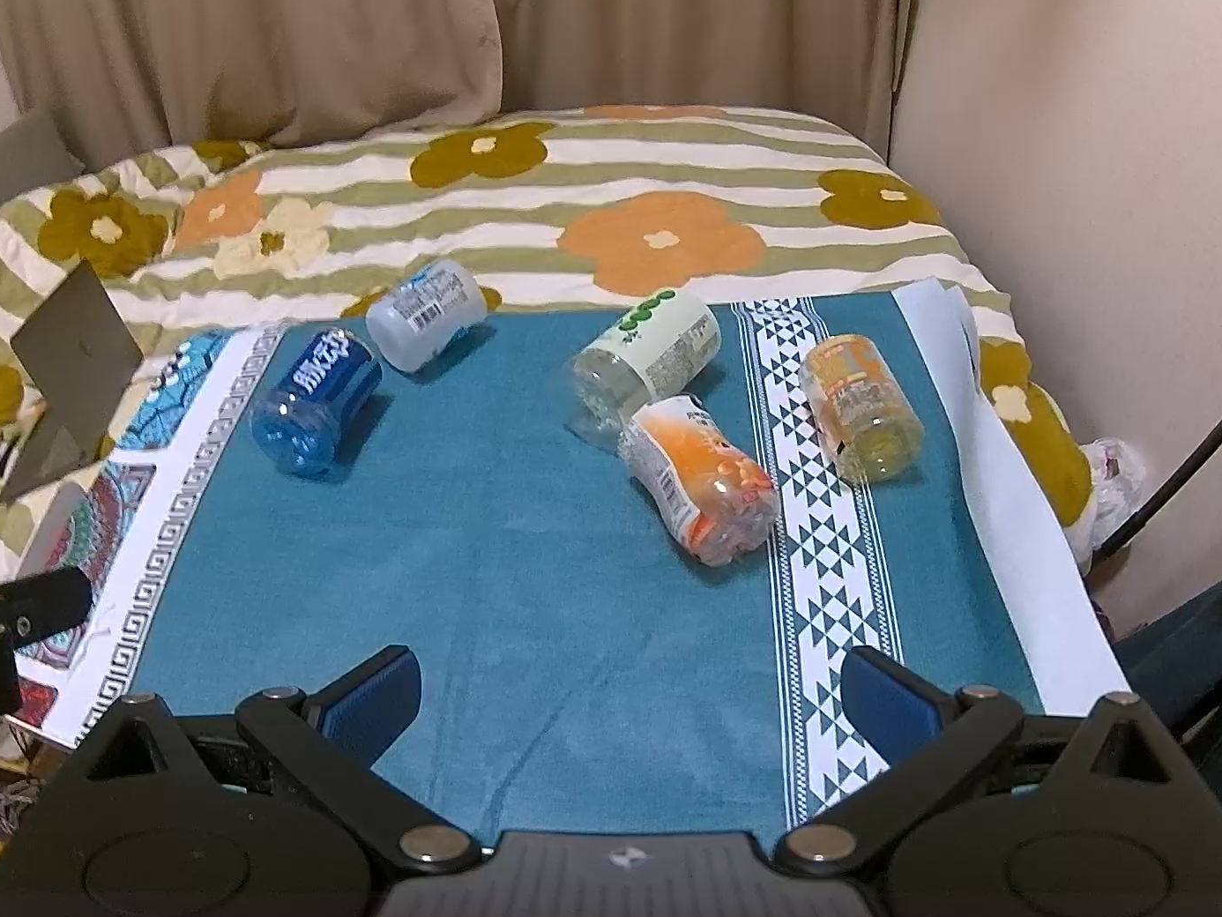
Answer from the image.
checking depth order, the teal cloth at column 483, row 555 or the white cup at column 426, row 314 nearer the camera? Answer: That's the teal cloth.
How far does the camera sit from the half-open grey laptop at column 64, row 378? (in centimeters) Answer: 62.5 centimeters.
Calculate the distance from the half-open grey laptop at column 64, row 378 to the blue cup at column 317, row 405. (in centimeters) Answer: Around 60.7 centimeters, point to point.
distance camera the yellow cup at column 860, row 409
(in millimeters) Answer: Roughly 364 millimeters.
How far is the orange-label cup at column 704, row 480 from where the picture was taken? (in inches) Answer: It's 13.0 inches away.
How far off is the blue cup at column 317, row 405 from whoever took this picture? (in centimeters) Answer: It's about 38.3 centimeters away.
